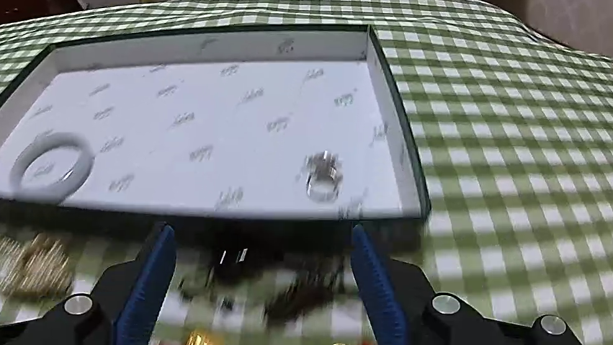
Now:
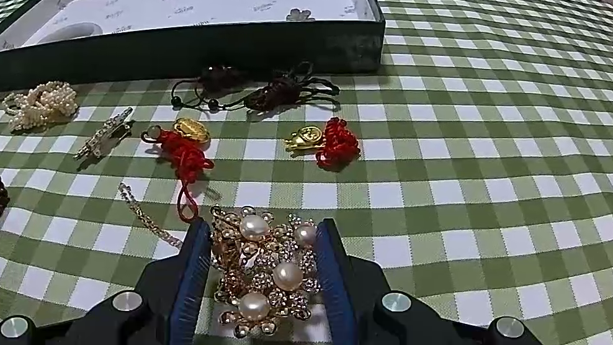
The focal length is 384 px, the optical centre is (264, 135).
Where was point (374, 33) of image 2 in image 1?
[416, 220]
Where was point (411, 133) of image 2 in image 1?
hidden
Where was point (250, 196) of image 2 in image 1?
out of view
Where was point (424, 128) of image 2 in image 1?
hidden
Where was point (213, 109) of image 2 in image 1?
[227, 308]
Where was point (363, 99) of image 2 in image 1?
hidden
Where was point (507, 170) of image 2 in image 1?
out of view
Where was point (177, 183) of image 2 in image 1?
out of view
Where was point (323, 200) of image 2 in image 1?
out of view
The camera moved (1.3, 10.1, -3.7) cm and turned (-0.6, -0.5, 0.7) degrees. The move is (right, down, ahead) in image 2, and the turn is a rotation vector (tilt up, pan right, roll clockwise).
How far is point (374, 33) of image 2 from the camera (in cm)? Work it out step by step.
Match in image 1: (416, 220)
Lens distortion: too large to triangulate
Depth by eye ~ 21.6 cm
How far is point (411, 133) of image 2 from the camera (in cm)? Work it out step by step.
Match in image 1: hidden, so can't triangulate
Depth by eye ~ 18.9 cm
